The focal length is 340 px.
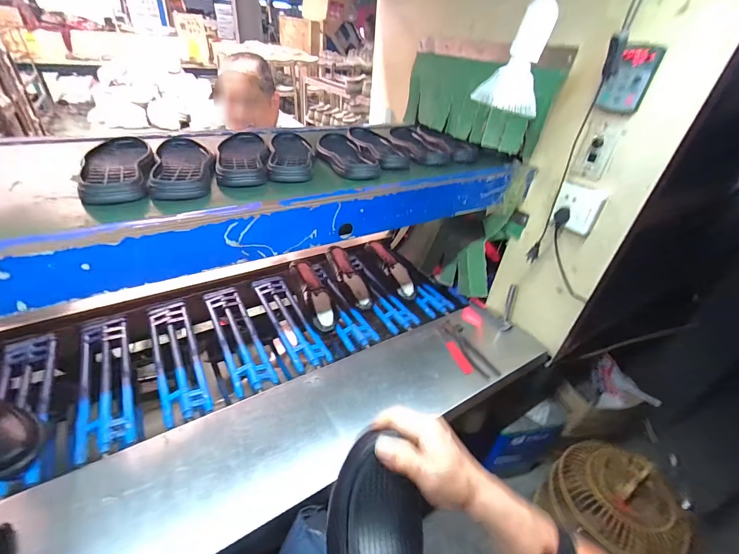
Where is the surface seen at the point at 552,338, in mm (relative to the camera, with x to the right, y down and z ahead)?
(501, 170, 923)

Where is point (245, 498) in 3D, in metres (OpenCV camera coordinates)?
(-0.205, 0.368, 0.559)

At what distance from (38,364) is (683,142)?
1411 millimetres

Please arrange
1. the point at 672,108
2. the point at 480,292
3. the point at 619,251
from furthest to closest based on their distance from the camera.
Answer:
the point at 480,292 > the point at 619,251 > the point at 672,108

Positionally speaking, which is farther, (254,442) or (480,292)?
(480,292)

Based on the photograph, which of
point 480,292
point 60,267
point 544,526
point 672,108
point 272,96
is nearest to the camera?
point 544,526

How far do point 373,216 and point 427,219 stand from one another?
14.5 centimetres

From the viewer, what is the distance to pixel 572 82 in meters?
0.69

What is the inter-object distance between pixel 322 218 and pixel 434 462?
37.6 centimetres

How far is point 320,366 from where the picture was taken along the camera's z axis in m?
0.84

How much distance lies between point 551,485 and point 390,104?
1.45 m

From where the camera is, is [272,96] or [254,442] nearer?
[254,442]

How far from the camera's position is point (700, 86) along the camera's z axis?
21.54 inches

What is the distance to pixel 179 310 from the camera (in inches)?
37.85

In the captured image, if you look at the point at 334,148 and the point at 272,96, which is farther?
the point at 272,96

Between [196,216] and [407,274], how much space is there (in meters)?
0.78

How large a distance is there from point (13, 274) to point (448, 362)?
0.77 meters

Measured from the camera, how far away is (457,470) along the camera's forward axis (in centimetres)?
33.1

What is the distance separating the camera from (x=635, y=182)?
0.65 meters

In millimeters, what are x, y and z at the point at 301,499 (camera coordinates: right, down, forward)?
(-114, 371, 561)

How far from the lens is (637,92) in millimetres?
608

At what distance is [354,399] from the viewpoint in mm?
722

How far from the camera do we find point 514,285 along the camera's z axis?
93.3 centimetres
